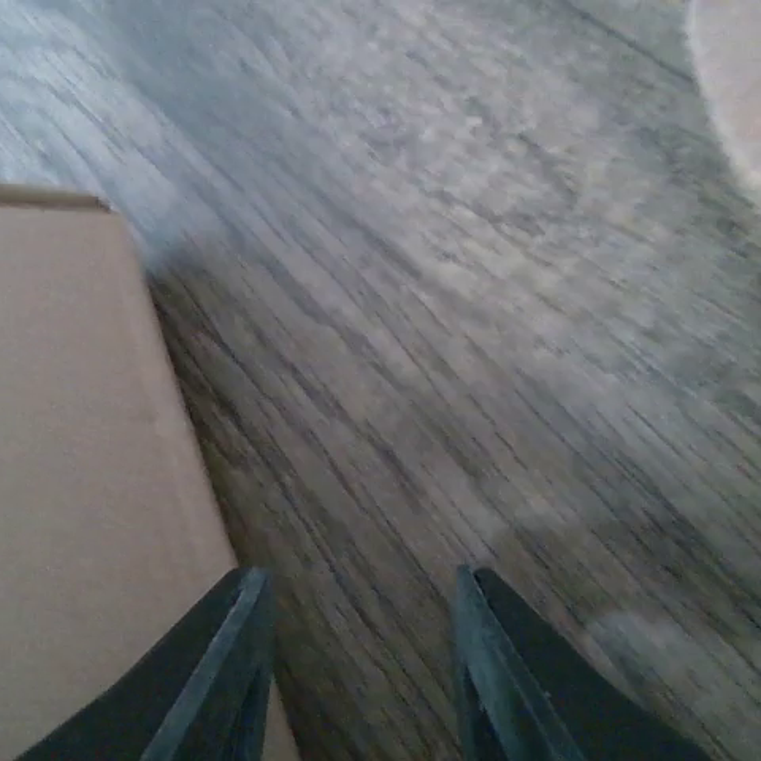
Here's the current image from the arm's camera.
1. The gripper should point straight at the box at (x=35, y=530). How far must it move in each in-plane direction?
Left 5.3 centimetres, up 0.7 centimetres.
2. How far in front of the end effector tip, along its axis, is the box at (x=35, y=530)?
0.8 centimetres.
